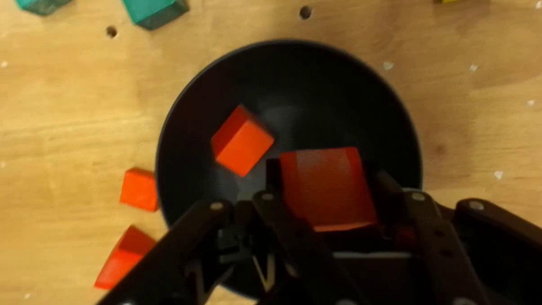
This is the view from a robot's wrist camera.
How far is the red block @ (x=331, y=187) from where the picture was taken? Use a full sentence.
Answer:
The camera is separated from the red block @ (x=331, y=187) by 15.0 cm.
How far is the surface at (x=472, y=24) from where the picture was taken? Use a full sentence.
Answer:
The camera is separated from the surface at (x=472, y=24) by 24.7 cm.
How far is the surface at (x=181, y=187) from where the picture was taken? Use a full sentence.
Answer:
The camera is separated from the surface at (x=181, y=187) by 23.9 cm.
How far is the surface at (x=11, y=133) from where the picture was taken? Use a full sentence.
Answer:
The camera is separated from the surface at (x=11, y=133) by 29.4 cm.
